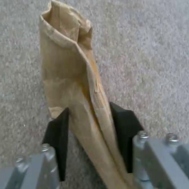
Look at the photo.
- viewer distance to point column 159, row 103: 178 mm.
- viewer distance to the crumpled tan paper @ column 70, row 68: 100 mm.
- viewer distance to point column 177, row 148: 75 mm.
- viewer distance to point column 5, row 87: 118 mm.
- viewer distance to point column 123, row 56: 185 mm.
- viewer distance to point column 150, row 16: 241 mm.
